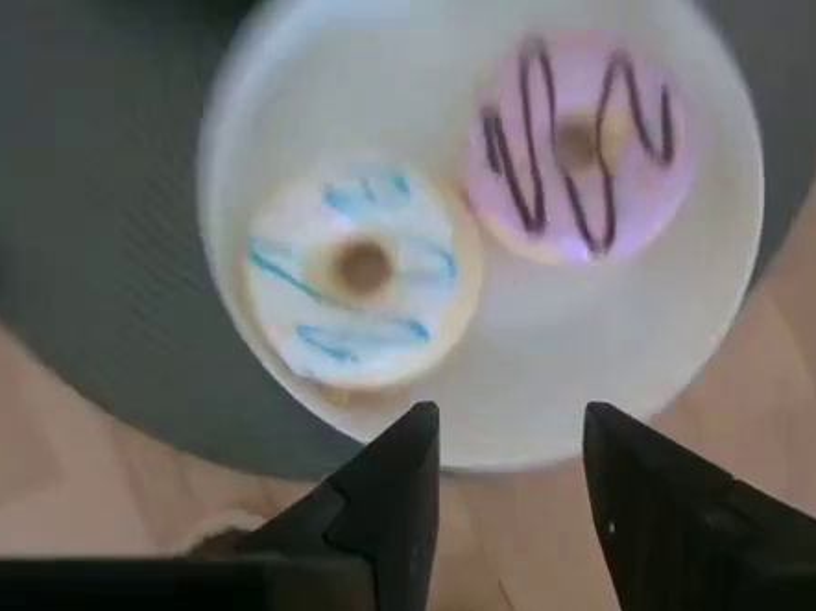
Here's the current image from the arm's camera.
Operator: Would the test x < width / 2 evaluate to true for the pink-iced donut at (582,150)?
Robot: no
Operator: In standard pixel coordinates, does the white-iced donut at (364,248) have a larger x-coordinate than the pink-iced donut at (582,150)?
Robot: no
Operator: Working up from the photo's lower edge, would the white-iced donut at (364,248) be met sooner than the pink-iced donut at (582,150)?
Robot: yes
